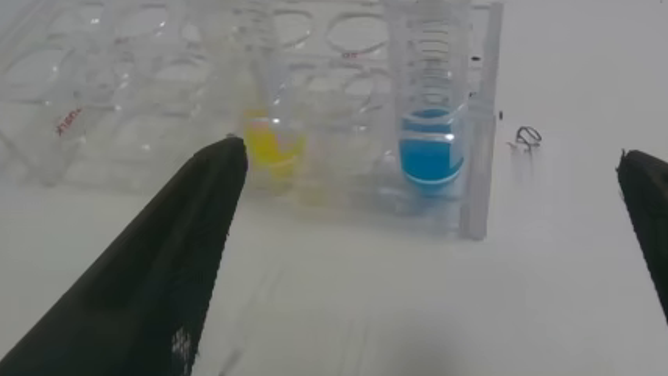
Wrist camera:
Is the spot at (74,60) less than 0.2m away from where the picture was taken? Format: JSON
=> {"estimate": false}
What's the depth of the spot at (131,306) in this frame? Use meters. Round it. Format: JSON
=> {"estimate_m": 0.08}
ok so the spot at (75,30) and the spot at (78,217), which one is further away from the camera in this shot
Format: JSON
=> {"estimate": "spot at (75,30)"}
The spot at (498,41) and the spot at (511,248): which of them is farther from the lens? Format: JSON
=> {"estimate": "spot at (498,41)"}
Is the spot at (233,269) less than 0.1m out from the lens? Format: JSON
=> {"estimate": false}
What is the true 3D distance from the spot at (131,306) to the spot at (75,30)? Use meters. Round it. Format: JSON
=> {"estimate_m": 0.35}
